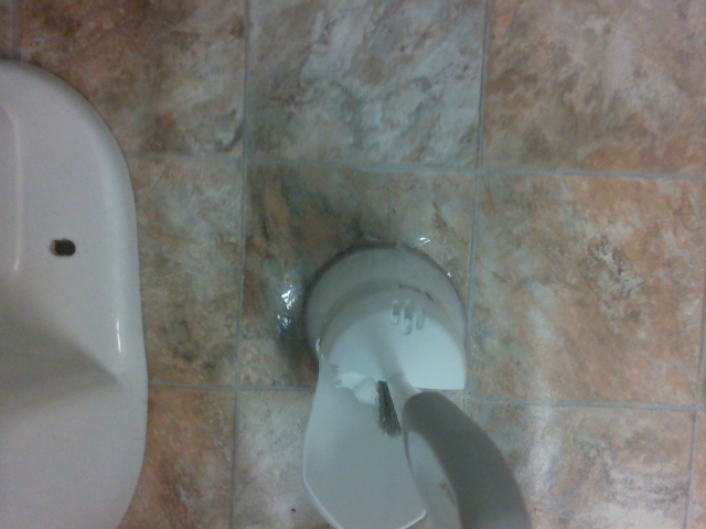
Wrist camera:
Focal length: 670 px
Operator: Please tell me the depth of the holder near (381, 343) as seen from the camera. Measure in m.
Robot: 0.391 m
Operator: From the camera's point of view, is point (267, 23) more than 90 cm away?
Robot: no
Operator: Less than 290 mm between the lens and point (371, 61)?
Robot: no
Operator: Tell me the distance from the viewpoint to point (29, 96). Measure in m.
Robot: 0.532 m
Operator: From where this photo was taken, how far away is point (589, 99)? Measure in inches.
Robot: 21.3 in
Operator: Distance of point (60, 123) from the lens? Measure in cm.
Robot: 53.4 cm
